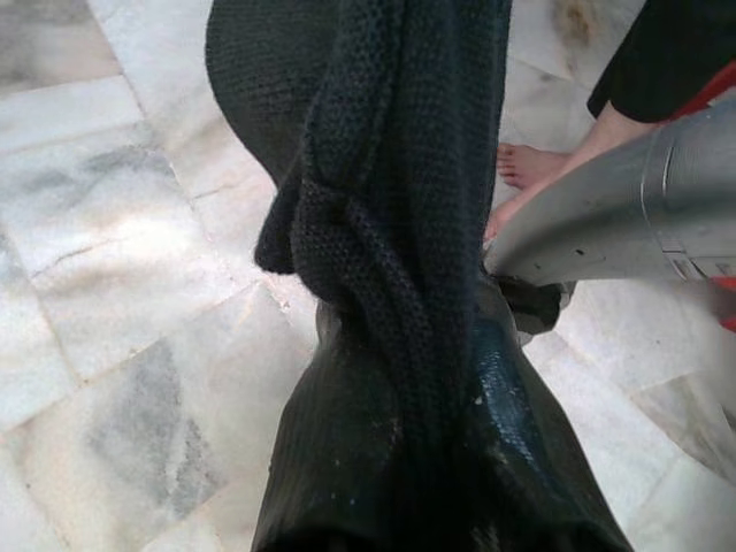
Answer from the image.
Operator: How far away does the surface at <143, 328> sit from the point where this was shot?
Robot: 27.4 in
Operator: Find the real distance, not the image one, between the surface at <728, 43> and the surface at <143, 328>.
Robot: 32.8 in
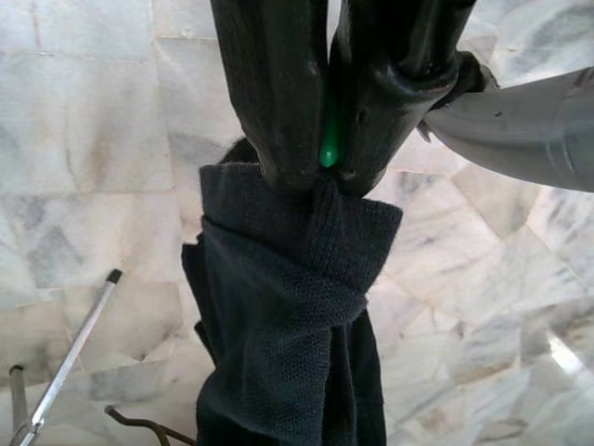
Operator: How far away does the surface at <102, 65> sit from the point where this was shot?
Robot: 25.3 in
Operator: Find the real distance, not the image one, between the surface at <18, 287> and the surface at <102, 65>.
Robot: 21.9 in
